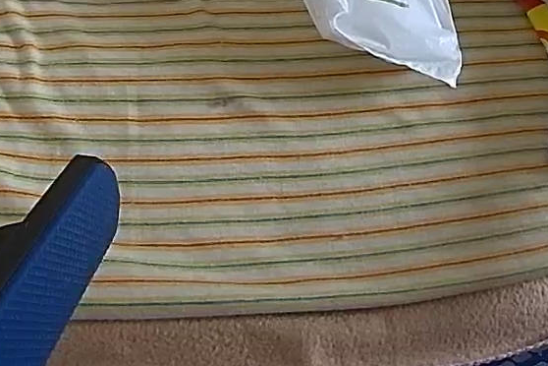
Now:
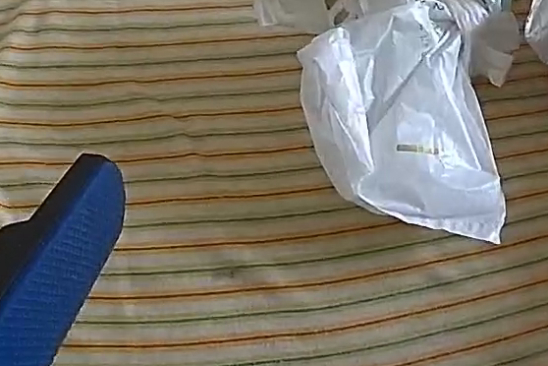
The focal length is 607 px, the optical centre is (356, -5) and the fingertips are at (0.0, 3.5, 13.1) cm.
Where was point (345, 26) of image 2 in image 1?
out of view
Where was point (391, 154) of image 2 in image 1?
[363, 1]
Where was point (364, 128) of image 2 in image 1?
out of view
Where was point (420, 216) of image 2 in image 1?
[386, 53]
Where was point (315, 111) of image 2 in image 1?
out of view
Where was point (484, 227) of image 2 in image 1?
[442, 71]
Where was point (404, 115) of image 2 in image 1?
out of view
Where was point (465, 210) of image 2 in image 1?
[425, 55]
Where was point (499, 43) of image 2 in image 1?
out of view
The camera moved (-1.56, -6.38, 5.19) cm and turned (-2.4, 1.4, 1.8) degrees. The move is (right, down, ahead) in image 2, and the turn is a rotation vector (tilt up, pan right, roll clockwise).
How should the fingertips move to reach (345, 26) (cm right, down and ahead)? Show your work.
In image 1: out of view, so can't triangulate
Estimated depth ≈ 21.9 cm
Right of the camera = (x − centre x) × depth / focal length = (345 − 356) × 21.9 / 607 = -0.4 cm
Down from the camera = (y − centre y) × depth / focal length = (26 − (-5)) × 21.9 / 607 = 1.1 cm
Offset = (right, down, depth) − fingertips = (-0.4, 1.1, 21.9) − (0.0, 3.5, 13.1) = (-0.4, -2.4, 8.8) cm
If I closed now, would that point be between the fingertips? no
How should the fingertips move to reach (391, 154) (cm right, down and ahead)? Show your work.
In image 1: (363, 1)
Lens distortion: small
Without the rotation = (363, 1) rotated by (2.4, -1.4, -1.8) degrees = (348, -24)
Parallax in y = -24 − 154 = -178 px
Pixels from centre = -24 − (-5) = -19 px
Depth = (focal length × move down − pixels from centre × move ahead) / parallax = (607 × (-6.38) − (-19) × 5.19) / (-178) = (-3872.66 − (-98.61)) / (-178) = -3774.05 / (-178) = 21.2 cm
Right of the camera ≈ 1.3 cm
Down from the camera ≈ 5.7 cm
Offset = (right, down, depth) − fingertips = (1.3, 5.7, 21.2) − (0.0, 3.5, 13.1) = (1.3, 2.2, 8.1) cm
If I closed now, would that point be between the fingertips? no
